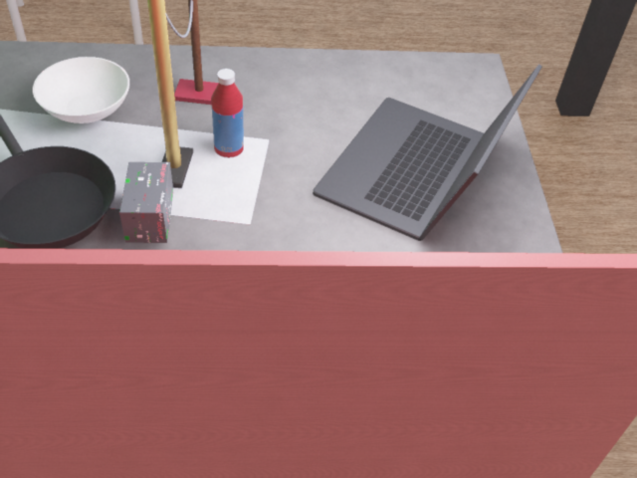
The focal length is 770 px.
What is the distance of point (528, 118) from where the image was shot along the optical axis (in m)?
2.61

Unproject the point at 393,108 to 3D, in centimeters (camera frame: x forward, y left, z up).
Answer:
(161.3, -15.7, 27.3)

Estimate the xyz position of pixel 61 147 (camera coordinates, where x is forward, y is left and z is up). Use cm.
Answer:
(142.9, 47.5, 16.8)

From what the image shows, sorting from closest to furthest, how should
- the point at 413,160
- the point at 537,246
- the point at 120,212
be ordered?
the point at 120,212
the point at 537,246
the point at 413,160

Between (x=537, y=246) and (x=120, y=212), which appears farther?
(x=537, y=246)

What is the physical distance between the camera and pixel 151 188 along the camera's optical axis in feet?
4.35

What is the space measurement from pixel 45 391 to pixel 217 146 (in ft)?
2.05

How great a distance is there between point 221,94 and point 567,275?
0.76 m

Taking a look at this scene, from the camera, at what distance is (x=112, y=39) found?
2771 millimetres

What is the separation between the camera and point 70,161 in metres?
1.44

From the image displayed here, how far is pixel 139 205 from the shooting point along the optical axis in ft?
4.26

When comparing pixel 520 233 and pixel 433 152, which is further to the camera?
pixel 433 152

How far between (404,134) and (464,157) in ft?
0.42

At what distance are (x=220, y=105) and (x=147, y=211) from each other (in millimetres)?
253

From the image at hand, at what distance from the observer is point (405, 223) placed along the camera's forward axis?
139.9cm

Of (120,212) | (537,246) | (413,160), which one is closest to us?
(120,212)

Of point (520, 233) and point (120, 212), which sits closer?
point (120, 212)

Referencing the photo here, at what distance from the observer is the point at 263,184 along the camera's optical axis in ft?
4.79

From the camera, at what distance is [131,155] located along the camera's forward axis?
1489 mm

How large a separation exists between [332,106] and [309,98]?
5.5 cm

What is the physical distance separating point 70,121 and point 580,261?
103.9 centimetres

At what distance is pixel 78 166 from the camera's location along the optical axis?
1.44m

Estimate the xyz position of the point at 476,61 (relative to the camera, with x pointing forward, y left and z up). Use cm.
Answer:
(175.9, -35.9, 40.4)
